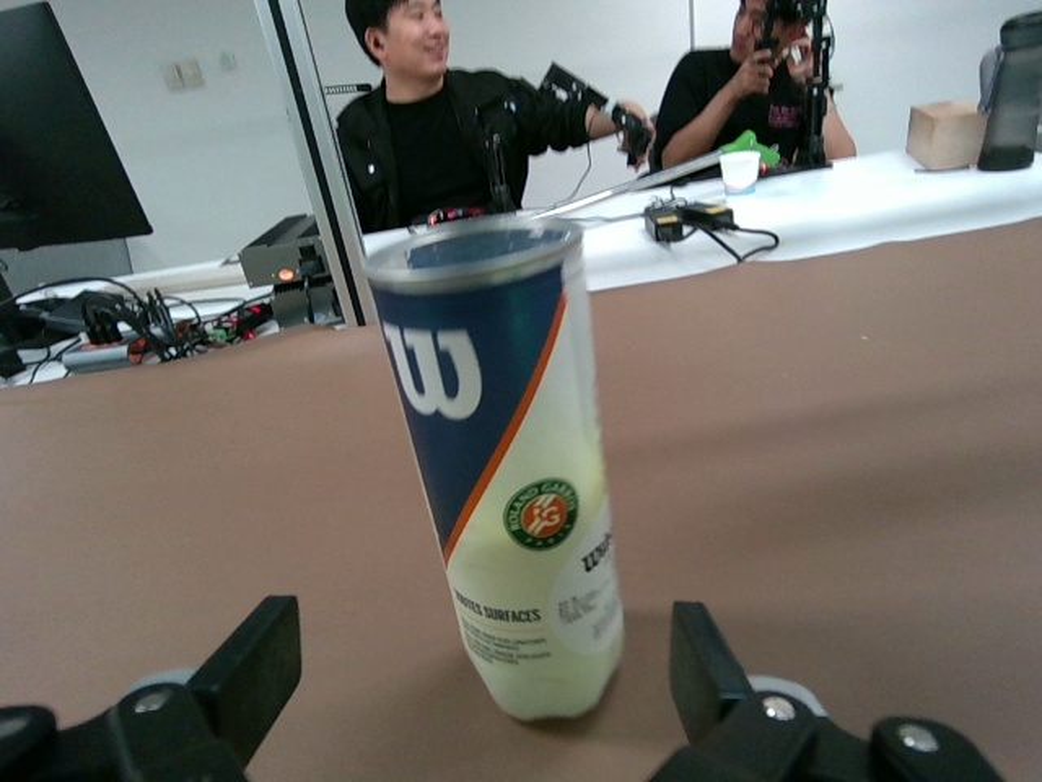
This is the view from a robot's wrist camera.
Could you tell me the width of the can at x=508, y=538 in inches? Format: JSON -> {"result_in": 2.6}
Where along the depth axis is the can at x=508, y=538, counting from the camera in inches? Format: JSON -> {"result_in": 8.9}
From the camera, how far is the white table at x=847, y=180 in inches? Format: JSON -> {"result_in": 46.8}
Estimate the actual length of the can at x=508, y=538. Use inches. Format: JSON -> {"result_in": 8.3}
